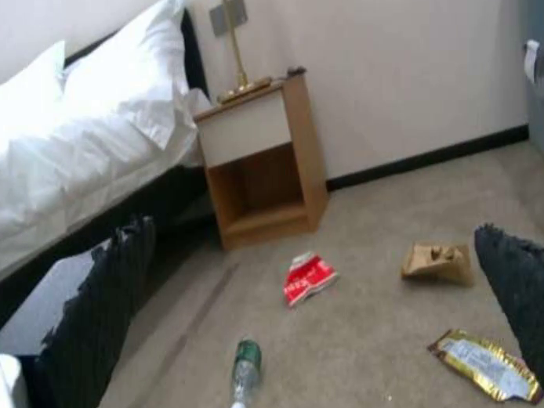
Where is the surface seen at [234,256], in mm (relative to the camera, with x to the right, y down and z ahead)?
(-149, 161, 1536)

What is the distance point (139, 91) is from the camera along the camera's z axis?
4.228 ft

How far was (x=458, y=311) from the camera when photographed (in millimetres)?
805

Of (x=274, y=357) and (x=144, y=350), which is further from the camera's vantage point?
(x=144, y=350)

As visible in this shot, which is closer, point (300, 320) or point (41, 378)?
point (41, 378)

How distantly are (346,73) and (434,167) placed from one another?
0.488 m

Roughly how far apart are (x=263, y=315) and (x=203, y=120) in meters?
0.695

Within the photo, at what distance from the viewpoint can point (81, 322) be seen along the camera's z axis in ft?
0.275

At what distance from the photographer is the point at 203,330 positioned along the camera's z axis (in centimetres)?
111.5

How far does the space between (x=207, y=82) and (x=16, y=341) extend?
190.6cm

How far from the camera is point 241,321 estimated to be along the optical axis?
1083mm

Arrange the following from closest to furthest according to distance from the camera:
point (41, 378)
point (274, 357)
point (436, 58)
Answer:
point (41, 378), point (274, 357), point (436, 58)

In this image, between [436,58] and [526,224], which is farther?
[436,58]

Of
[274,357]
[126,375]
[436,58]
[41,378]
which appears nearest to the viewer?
[41,378]

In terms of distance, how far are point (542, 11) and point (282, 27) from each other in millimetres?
988

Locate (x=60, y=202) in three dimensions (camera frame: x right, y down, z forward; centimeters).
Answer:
(-52.3, -0.2, 94.8)

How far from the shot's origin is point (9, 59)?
2192 millimetres

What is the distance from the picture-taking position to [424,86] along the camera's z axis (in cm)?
159.2

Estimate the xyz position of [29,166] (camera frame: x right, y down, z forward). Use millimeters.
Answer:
(-568, -66, 900)

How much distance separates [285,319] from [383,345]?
0.298 m

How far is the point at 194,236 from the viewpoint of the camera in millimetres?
1954

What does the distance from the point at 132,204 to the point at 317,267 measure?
0.657 m

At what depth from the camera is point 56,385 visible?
0.075 metres
